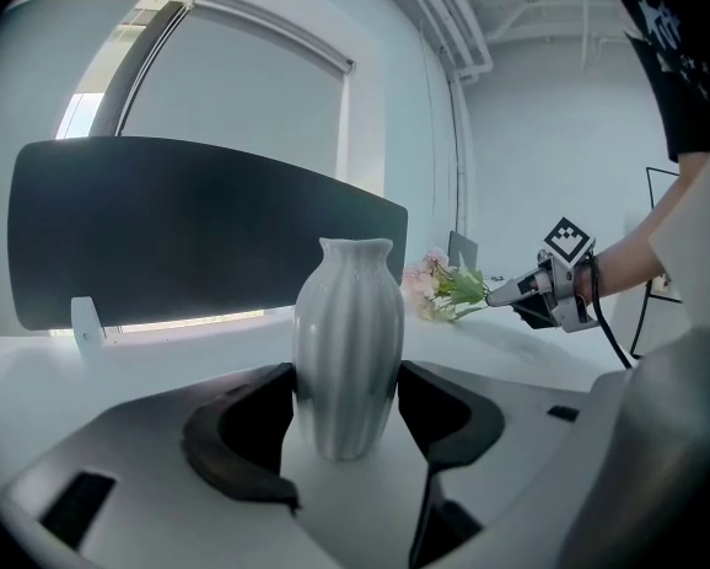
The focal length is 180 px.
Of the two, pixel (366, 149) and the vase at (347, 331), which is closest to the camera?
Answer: Closer: the vase at (347, 331)
